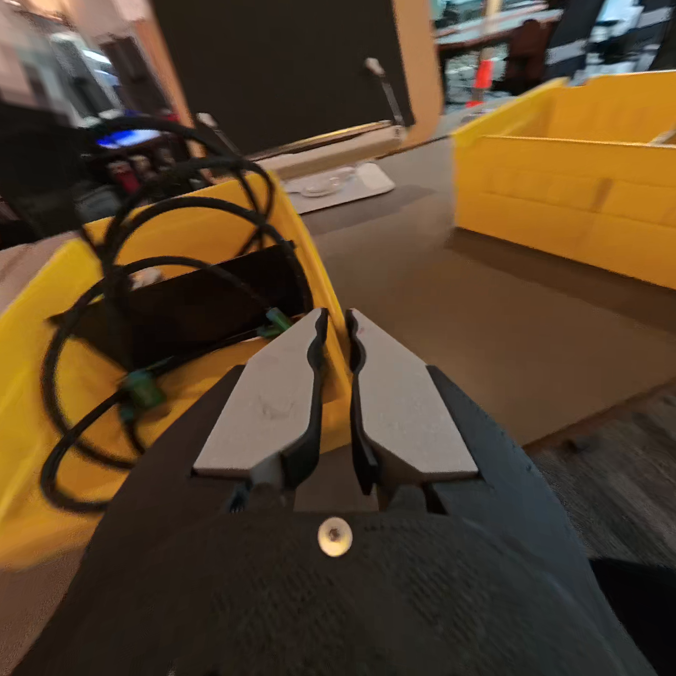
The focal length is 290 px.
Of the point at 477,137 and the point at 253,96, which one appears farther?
the point at 253,96

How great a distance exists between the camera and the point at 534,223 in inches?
10.97

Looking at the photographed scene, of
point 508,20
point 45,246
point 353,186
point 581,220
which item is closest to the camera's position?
point 581,220

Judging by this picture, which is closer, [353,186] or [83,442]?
[83,442]

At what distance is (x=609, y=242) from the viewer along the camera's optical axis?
0.791 feet

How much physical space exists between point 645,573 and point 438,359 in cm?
34.3

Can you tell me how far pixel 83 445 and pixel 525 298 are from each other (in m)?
0.342

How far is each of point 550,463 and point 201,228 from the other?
40.90 inches

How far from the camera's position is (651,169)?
0.639ft

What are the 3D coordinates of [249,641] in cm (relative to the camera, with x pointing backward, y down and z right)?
(-3.9, 4.2, -1.2)

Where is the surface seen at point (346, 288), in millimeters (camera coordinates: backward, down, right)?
(-314, -54, 9)

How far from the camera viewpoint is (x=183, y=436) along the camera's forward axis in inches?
2.82

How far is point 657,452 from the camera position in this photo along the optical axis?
2.614ft

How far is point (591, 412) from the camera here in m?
0.180

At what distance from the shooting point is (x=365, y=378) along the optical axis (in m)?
0.090

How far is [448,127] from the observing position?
0.654 meters

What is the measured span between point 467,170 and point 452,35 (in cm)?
329.4

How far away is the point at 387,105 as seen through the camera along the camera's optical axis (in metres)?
0.379

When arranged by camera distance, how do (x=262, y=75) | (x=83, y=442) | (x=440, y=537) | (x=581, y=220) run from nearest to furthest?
1. (x=440, y=537)
2. (x=83, y=442)
3. (x=581, y=220)
4. (x=262, y=75)

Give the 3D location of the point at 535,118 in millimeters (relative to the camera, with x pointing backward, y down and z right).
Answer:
(-347, -267, 240)

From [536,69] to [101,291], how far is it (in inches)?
119.18

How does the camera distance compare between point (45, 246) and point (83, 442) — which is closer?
point (83, 442)

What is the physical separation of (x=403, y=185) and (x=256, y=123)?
244mm
